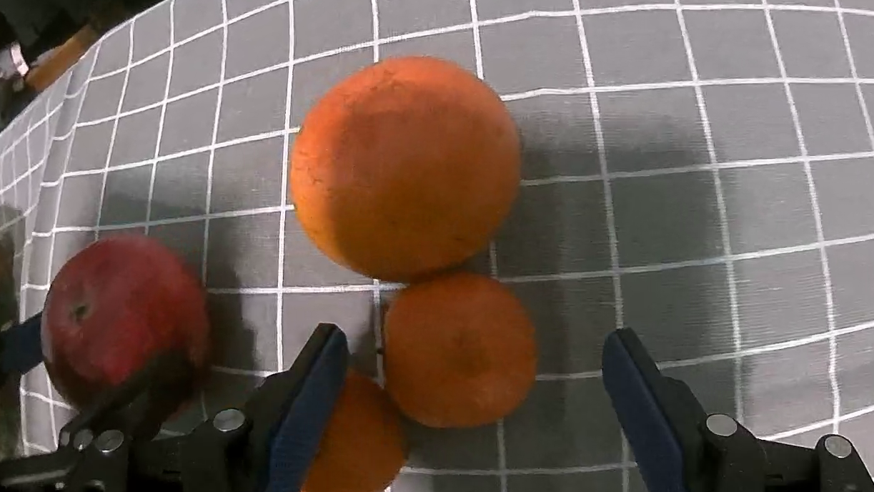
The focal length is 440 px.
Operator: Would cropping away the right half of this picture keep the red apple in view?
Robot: yes
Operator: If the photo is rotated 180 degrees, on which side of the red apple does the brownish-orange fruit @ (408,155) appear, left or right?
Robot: left
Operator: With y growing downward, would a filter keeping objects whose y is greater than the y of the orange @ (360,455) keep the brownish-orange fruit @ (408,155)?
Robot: no
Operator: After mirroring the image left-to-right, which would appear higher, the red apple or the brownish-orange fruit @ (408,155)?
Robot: the brownish-orange fruit
